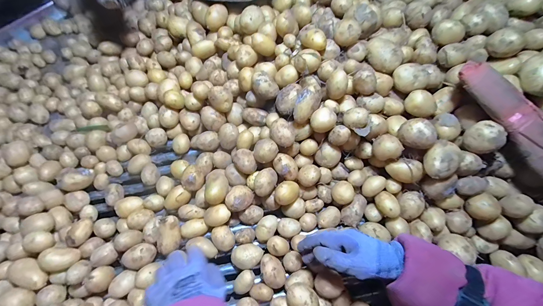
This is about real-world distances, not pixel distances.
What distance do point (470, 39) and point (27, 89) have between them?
96.0 cm

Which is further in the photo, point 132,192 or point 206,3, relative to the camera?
point 206,3

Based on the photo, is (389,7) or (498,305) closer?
(498,305)

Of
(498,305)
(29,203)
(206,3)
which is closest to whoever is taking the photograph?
(498,305)

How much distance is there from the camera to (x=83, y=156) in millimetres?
496

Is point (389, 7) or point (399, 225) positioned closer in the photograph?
point (399, 225)

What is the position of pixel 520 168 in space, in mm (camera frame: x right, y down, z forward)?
(419, 25, 398)

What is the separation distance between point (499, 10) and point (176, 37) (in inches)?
26.47

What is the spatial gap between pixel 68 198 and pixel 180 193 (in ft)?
0.703

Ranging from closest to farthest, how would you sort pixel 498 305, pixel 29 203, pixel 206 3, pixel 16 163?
1. pixel 498 305
2. pixel 29 203
3. pixel 16 163
4. pixel 206 3

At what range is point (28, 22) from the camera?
2.181 feet

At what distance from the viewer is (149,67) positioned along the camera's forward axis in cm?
56.6

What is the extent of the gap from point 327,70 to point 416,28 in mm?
254

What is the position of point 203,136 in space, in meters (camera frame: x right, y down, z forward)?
(-0.138, -0.033, 0.475)

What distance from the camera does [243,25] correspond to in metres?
0.521

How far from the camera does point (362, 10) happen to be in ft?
1.446

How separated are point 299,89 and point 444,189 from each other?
0.295 m

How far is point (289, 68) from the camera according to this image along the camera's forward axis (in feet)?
1.478

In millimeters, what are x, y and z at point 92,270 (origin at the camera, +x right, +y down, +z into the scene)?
(-290, 190, 383)

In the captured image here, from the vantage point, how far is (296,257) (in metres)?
0.399

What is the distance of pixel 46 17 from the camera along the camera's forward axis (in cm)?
66.5

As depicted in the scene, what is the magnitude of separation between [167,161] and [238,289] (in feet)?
0.991

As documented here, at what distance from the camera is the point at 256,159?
43.7 centimetres
